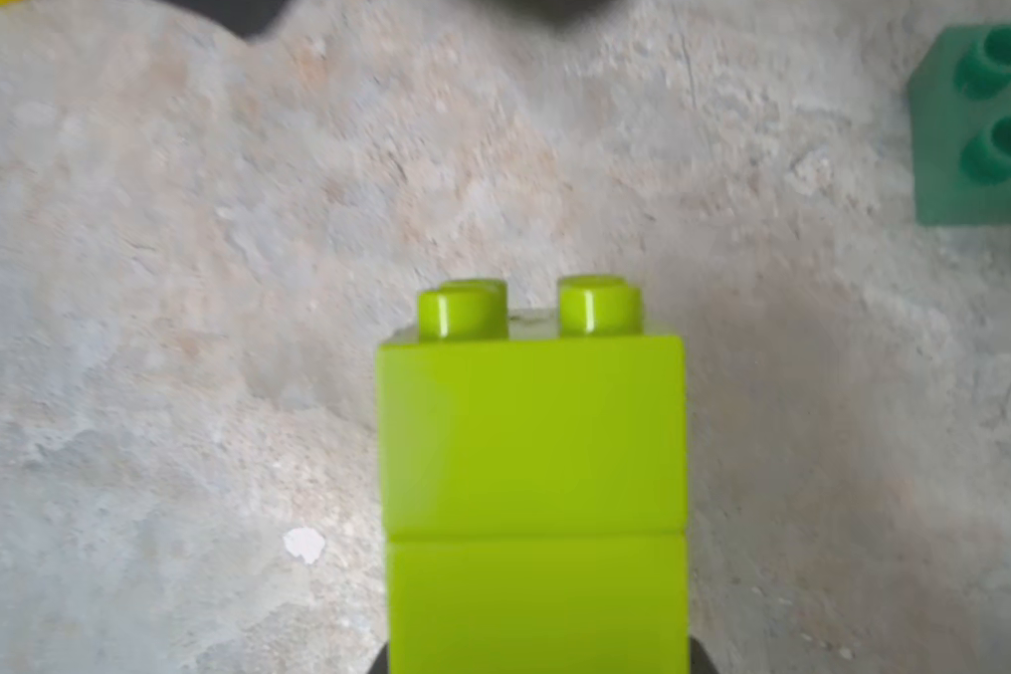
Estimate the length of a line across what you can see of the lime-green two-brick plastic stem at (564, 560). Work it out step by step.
Physical size ≈ 3.2 cm
Edge pixels: (387, 565), (686, 558)
Size in pixels = √((686 - 387)² + (565 - 558)²) = 299 px
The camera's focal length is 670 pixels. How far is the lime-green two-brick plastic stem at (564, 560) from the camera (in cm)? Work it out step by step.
Distance from the camera = focal length · physical size / size in pixels = 670 · 3.2 / 299 = 7.2 cm
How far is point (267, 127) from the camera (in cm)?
18.0
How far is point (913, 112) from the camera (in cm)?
14.4
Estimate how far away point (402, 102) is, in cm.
17.2
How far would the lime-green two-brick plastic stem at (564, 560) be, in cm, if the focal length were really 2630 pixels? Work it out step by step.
Distance from the camera = focal length · physical size / size in pixels = 2630 · 3.2 / 299 = 28.1 cm
